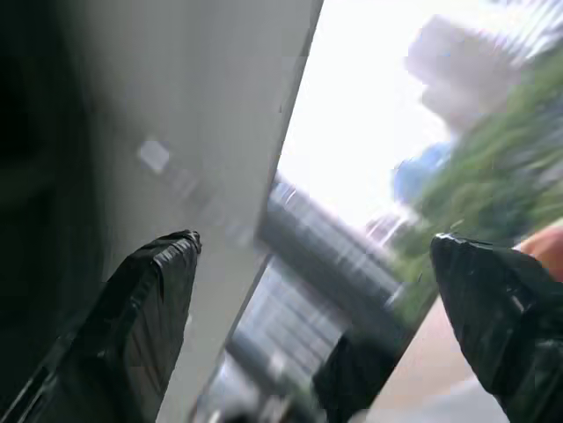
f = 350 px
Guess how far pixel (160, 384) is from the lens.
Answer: Around 3 in
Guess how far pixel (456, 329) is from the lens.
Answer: Around 3 in
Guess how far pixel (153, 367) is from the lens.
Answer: Around 3 in
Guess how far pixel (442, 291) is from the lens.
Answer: Around 4 in
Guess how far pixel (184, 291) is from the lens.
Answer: Around 3 in
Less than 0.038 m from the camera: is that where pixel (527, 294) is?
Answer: No
